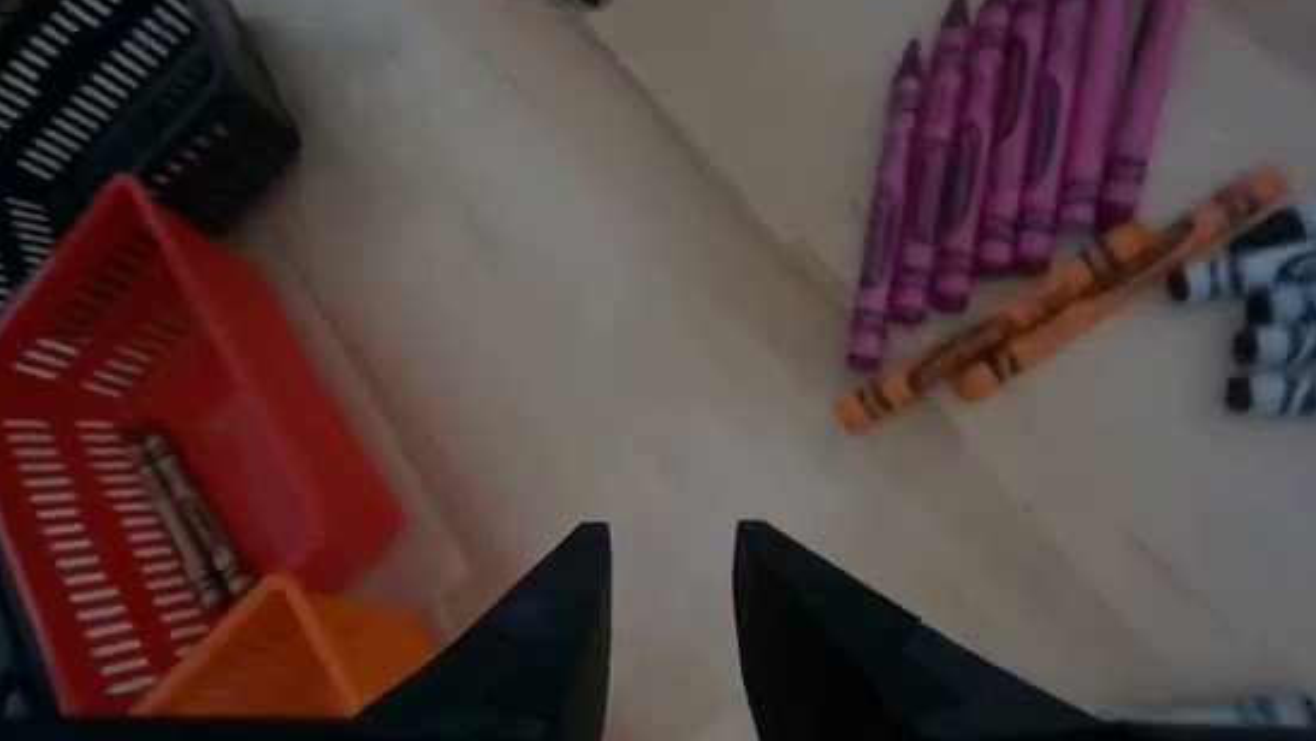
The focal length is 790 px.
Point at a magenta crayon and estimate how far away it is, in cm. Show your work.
Pixel: (891, 200)
Edges: (863, 370), (913, 42)
Span in pixels = sqrt((913 - 863)^2 + (370 - 42)^2) = 332 px
Real span: about 9.3 cm
Depth = focal length * real span / span in pixels = 790 * 9.3 / 332 = 22.1 cm
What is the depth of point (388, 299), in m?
0.28
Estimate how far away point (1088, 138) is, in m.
0.19
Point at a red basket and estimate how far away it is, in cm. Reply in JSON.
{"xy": [143, 338], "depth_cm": 30.3}
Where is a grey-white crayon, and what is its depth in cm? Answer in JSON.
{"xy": [1228, 275], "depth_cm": 17.8}
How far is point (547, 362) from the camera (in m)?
0.25
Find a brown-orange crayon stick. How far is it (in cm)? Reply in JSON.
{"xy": [1228, 212], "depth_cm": 18.0}
